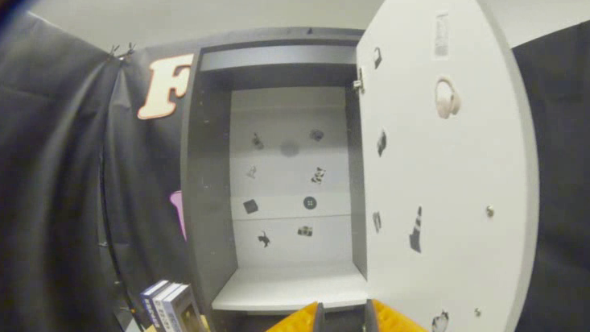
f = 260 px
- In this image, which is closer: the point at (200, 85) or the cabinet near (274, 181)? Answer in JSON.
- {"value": "point at (200, 85)"}
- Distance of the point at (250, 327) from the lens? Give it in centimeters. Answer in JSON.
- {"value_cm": 62.4}
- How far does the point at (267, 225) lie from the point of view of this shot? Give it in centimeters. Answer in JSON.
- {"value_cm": 75.0}
